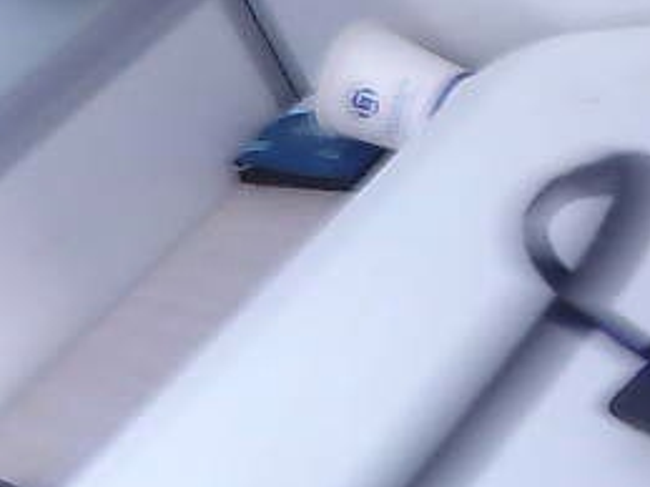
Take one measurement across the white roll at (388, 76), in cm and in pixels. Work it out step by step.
Physical size ≈ 6.5 cm
Edge pixels: (358, 136), (407, 40)
Size in the image = √((407 − 358)² + (136 − 40)²) = 108 px
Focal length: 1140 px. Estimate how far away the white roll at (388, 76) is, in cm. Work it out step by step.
Distance = focal length × physical size / size in the image = 1140 × 6.5 / 108 = 68.6 cm
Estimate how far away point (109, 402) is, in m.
0.699
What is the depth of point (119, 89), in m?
0.786
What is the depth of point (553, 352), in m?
0.440
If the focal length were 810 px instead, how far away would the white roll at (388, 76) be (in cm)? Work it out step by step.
Distance = focal length × physical size / size in the image = 810 × 6.5 / 108 = 48.8 cm
